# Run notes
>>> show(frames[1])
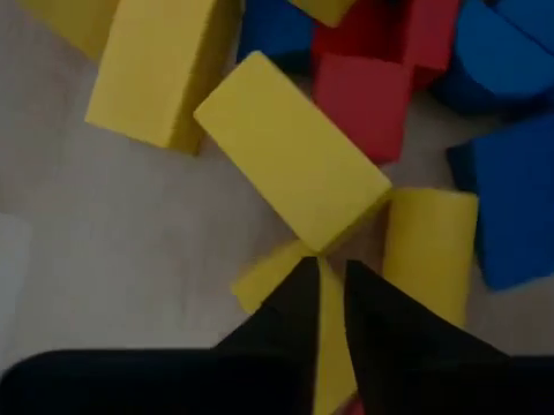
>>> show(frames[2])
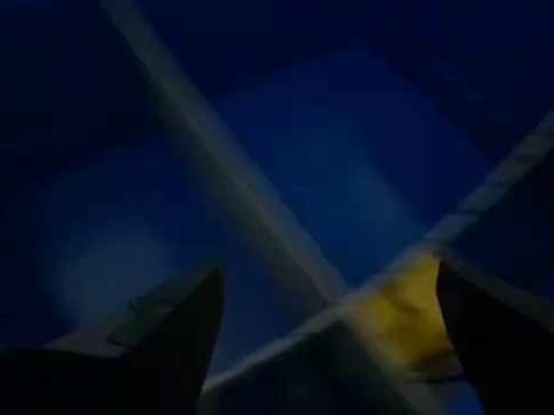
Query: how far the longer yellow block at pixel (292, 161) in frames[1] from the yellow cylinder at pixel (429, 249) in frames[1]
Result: Measured in 3D, the distance from the longer yellow block at pixel (292, 161) in frames[1] to the yellow cylinder at pixel (429, 249) in frames[1] is 5.4 cm.
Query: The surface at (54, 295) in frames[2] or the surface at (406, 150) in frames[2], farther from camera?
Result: For the surface at (54, 295) in frames[2] versus the surface at (406, 150) in frames[2], the deeper object is the surface at (406, 150) in frames[2].
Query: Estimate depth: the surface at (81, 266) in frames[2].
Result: Measured from the camera, the surface at (81, 266) in frames[2] is 39.2 cm away.
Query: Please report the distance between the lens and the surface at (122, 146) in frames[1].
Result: The distance from the camera to the surface at (122, 146) in frames[1] comes out to 15.2 cm.
